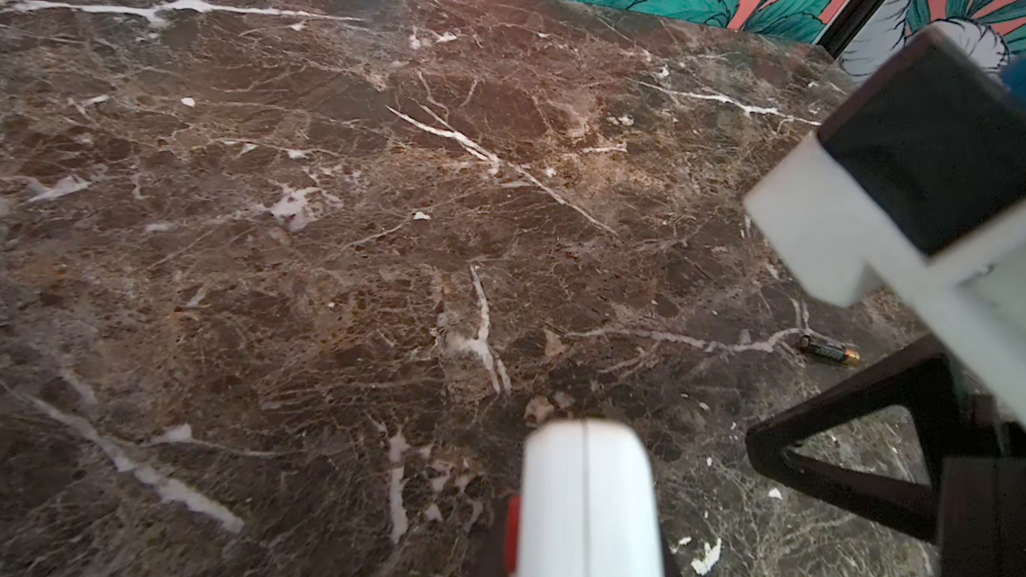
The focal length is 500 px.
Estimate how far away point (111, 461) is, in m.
0.176
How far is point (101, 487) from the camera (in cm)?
17.1
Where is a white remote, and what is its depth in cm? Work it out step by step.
Location: (589, 549)
Edges: (515, 558), (662, 558)
Size in the image = 662 - 515 = 147 px
Real size ≈ 2.0 cm
Distance from the camera = focal length · real size / size in the image = 500 · 2.0 / 147 = 6.8 cm
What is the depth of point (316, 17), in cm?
35.1
